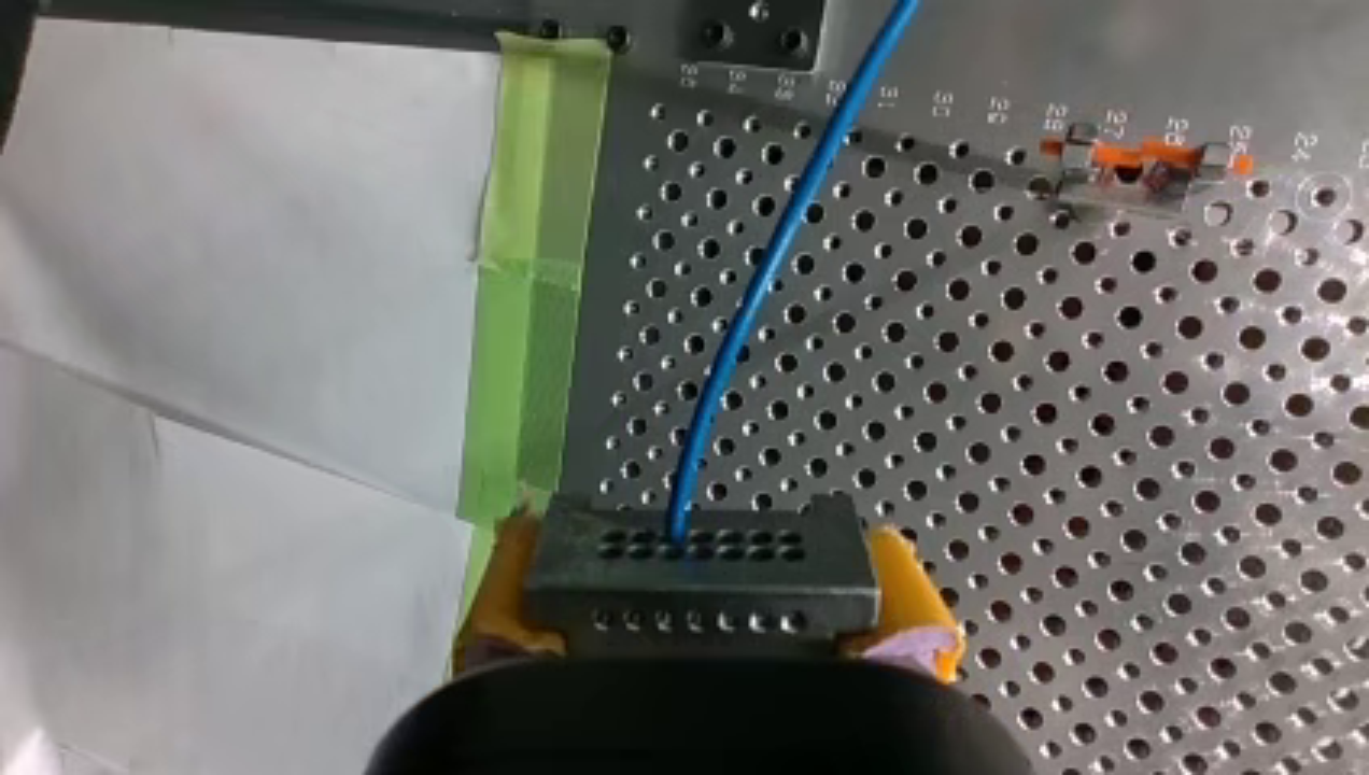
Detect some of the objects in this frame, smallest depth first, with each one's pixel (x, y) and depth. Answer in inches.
1. green masking tape: [550, 111], 16.2 in
2. white paper sheet: [256, 240], 18.7 in
3. white paper sheet: [175, 599], 21.3 in

